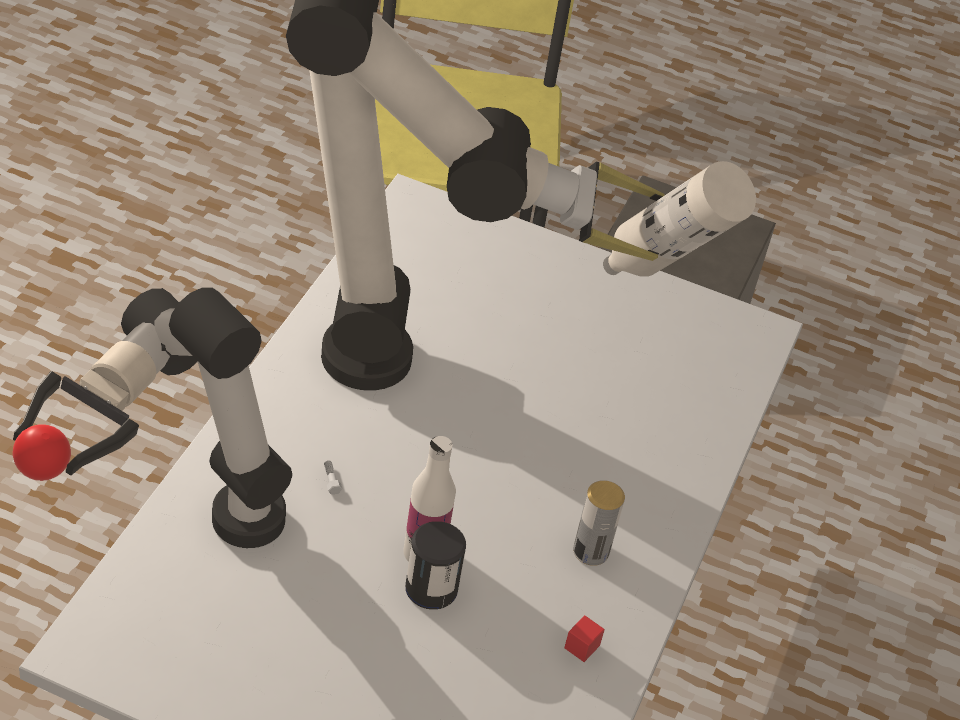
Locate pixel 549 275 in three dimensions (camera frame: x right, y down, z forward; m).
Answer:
(0.117, -0.142, 2.917)

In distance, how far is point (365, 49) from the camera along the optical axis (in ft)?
7.358

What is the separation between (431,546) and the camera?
2.342 metres

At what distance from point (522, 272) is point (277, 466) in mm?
721

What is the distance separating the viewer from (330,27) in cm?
222.3

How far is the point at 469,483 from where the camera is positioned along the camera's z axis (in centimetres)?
257.3

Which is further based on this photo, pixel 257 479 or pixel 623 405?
pixel 623 405

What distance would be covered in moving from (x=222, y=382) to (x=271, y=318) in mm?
1810

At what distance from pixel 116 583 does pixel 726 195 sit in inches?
38.82

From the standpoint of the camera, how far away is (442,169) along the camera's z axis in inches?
145.79

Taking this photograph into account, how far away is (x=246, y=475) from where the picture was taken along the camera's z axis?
2345mm

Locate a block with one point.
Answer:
(584,638)

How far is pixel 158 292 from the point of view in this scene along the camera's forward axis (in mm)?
2254

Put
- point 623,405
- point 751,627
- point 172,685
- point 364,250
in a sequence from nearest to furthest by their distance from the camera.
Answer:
1. point 172,685
2. point 364,250
3. point 623,405
4. point 751,627

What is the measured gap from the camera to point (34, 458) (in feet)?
6.646

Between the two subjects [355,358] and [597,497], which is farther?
[355,358]

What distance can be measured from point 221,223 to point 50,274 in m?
0.433

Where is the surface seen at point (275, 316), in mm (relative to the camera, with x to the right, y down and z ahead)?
(-469, -100, 3985)
